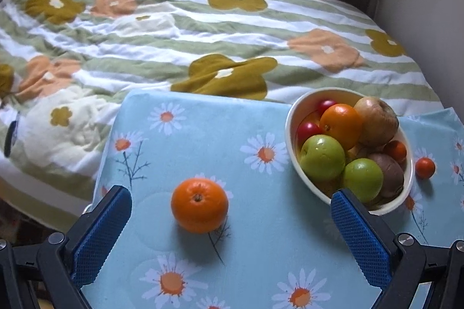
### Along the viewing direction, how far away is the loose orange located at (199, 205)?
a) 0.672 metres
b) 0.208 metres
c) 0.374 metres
b) 0.208 metres

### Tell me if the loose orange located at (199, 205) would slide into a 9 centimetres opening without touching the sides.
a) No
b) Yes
b) Yes

